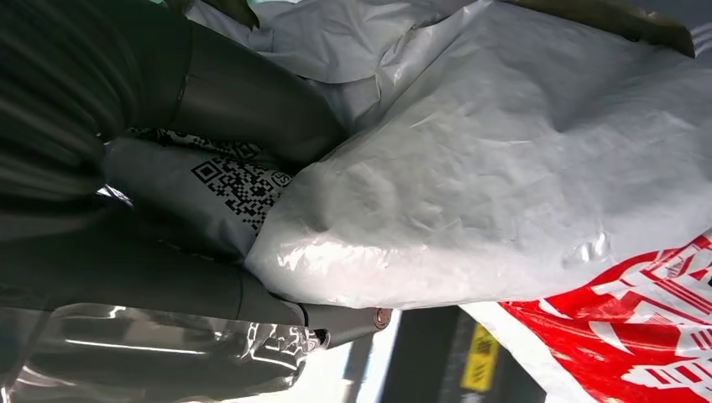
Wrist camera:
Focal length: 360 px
From the camera's point of view, is point (523, 383) more than 20 in away?
no

What's the distance to point (430, 350) from the camera position? Answer in inches.
11.6

Looking at this photo, what's the depth of point (519, 377)? Answer in inches.
11.7

So how far is point (430, 350) from point (402, 358)? Answer in inches.
0.9

